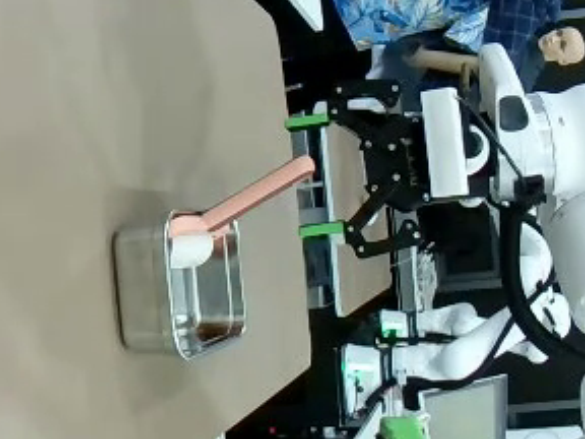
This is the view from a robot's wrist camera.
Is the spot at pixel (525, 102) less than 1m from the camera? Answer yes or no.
Yes.
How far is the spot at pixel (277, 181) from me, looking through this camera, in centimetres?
Approx. 63.3cm.
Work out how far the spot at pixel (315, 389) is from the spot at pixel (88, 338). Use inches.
Approx. 63.5in.
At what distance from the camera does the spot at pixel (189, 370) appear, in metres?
Approx. 0.731m.
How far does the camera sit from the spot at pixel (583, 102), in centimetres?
Approx. 58.2cm.
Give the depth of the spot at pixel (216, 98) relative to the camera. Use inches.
Approx. 35.5in.
